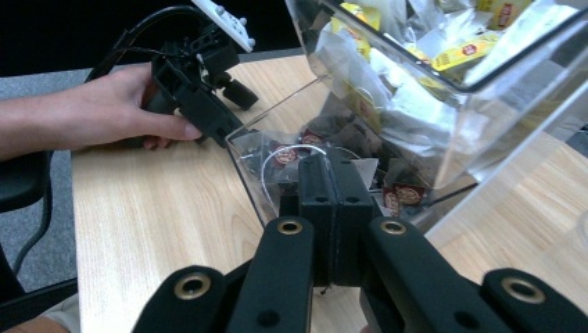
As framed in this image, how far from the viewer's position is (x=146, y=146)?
1.029ft

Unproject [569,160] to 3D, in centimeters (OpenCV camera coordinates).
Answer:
(37.3, -0.8, 40.5)

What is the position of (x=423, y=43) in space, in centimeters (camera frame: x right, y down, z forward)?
(8.1, -7.6, 18.7)

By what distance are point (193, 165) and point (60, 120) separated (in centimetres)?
11.8

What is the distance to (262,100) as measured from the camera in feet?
1.328

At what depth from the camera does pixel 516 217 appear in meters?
0.325

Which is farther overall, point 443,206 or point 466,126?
point 443,206

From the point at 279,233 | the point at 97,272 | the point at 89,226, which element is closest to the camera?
the point at 279,233

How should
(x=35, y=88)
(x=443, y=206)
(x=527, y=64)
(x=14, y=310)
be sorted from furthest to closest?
1. (x=35, y=88)
2. (x=14, y=310)
3. (x=443, y=206)
4. (x=527, y=64)

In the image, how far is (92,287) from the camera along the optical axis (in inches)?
8.77

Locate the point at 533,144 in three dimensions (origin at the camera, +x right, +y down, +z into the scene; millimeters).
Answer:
(128, -11, 160)

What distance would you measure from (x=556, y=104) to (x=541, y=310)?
13.8 cm

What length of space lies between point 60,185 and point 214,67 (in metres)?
1.039

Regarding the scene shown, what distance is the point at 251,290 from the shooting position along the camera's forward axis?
5.4 centimetres

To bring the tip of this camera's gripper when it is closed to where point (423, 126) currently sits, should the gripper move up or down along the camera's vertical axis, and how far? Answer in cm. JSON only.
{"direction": "up", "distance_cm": 2.5}

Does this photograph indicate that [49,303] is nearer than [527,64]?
No

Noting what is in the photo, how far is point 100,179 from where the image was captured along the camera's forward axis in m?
0.288

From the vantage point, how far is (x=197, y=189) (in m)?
0.295

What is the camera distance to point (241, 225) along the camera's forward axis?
10.82 inches

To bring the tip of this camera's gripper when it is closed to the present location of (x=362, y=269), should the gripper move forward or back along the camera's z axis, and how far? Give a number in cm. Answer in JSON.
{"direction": "back", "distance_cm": 3.2}

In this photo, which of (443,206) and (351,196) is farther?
(443,206)

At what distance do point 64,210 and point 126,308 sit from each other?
37.56 inches

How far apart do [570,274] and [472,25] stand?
0.607 feet

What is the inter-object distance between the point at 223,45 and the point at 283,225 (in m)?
0.228

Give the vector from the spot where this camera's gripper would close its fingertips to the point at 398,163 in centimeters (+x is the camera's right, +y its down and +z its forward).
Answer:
(6.0, -0.9, 8.5)

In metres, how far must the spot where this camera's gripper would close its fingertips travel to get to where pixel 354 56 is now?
0.077

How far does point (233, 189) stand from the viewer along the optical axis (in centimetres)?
30.1
